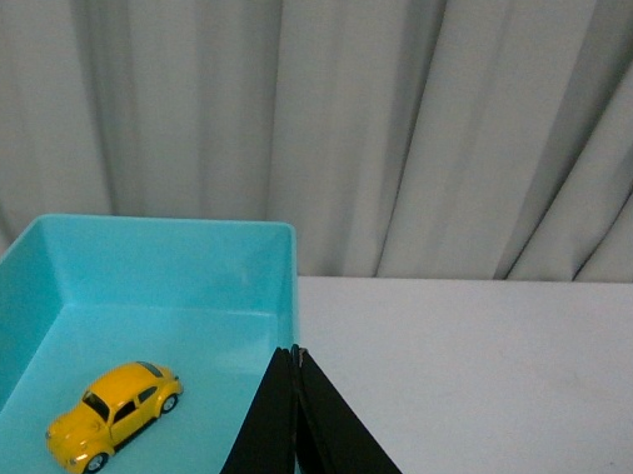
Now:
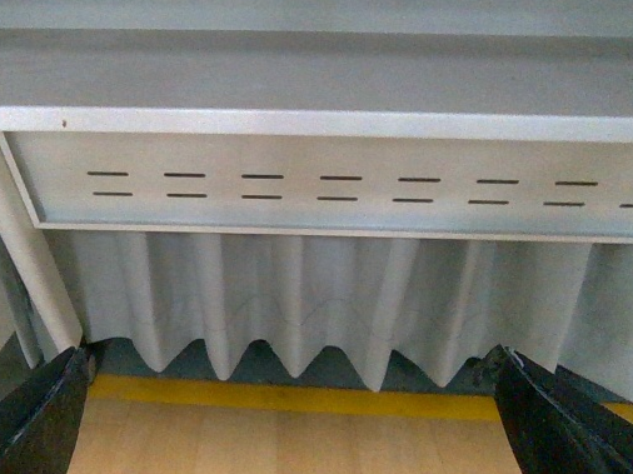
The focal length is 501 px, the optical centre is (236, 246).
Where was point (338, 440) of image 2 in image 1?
hidden
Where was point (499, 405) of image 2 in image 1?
on the gripper
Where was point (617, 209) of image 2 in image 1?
out of view
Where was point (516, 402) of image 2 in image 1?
on the gripper
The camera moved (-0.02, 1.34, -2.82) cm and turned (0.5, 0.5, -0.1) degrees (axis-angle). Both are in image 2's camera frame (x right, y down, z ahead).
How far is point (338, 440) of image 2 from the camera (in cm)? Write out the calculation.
In image 1: hidden, so can't triangulate
Depth: about 71.3 cm
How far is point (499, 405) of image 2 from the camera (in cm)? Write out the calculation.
In image 1: it moves with the camera, so can't triangulate
Depth: about 9.7 cm
